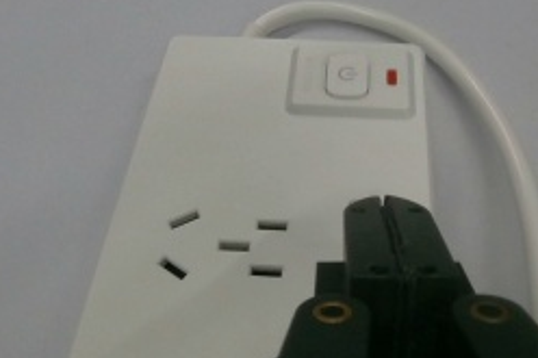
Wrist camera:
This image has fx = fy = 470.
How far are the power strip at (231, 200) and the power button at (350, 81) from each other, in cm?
about 5.2 cm

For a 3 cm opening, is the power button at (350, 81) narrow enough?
yep

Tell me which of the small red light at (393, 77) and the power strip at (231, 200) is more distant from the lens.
the small red light

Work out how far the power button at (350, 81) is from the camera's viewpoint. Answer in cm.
about 14.4 cm

